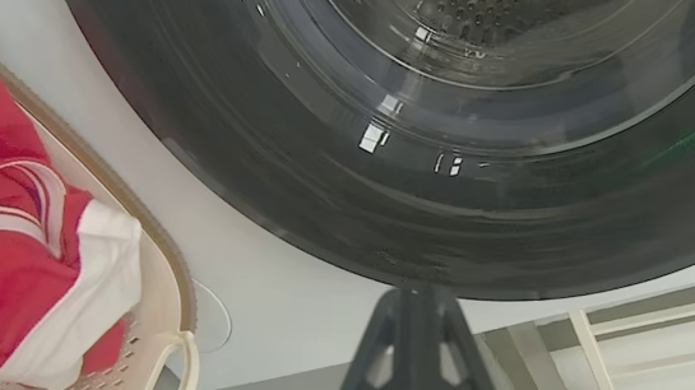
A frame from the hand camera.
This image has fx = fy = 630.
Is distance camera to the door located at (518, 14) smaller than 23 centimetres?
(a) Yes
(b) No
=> b
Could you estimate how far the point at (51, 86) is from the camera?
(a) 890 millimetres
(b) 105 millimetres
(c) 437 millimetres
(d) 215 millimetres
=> c
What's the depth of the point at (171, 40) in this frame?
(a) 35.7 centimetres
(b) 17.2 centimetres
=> a
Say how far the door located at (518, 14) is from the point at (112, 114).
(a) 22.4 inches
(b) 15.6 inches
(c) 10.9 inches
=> c
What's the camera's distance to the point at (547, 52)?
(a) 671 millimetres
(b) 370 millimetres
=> b
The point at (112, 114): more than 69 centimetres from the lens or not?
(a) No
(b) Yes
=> a
